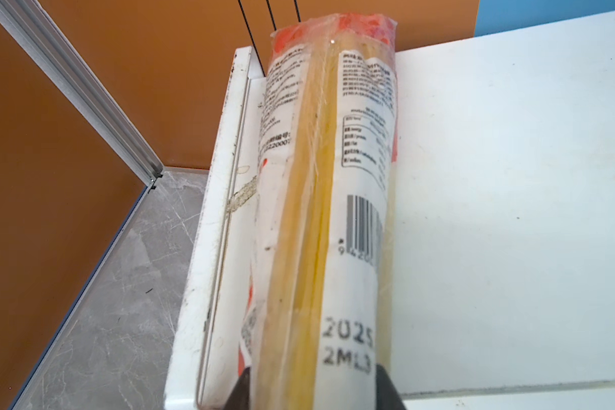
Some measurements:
Is the separation between the red pack and the tool tip below 0.1 m?
Yes.
